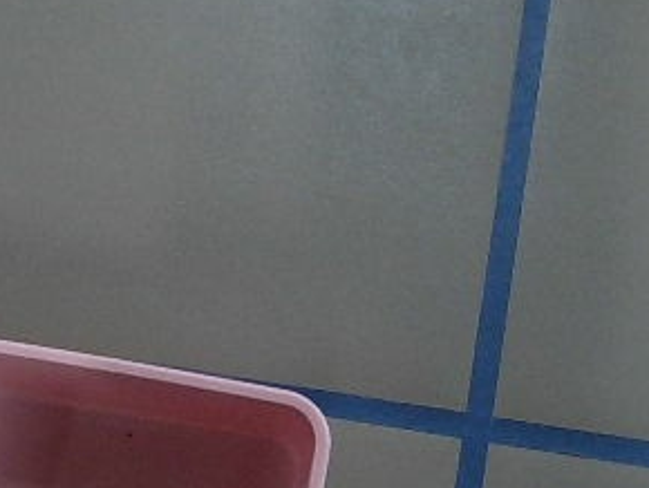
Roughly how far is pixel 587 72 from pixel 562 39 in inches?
0.67

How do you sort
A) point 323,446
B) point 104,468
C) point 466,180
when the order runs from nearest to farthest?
point 323,446 → point 104,468 → point 466,180

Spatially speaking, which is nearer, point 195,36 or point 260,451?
point 260,451

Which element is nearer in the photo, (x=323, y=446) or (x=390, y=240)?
(x=323, y=446)

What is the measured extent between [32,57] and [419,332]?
0.198m

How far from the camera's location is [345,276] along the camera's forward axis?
41.5cm

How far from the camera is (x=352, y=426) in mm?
401

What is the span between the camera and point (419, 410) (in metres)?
0.403

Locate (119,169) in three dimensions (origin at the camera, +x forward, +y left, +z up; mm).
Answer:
(424, 84, 31)

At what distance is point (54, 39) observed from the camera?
1.434ft

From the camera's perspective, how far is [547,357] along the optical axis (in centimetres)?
40.8

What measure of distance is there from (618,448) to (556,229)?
0.089m

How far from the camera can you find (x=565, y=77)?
433mm

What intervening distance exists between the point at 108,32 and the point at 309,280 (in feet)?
0.445

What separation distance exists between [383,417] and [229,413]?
0.259 ft

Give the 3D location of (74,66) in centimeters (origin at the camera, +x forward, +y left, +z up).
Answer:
(43.4, 10.4, 7.4)

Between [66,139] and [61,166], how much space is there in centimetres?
1.2

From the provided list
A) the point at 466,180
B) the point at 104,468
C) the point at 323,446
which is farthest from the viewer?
the point at 466,180

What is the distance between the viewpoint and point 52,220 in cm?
41.9

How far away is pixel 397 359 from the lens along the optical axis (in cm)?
40.7

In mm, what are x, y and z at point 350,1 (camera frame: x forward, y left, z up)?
(441, -10, 100)

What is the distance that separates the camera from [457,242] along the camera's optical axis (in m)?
0.418

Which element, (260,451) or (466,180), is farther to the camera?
(466,180)
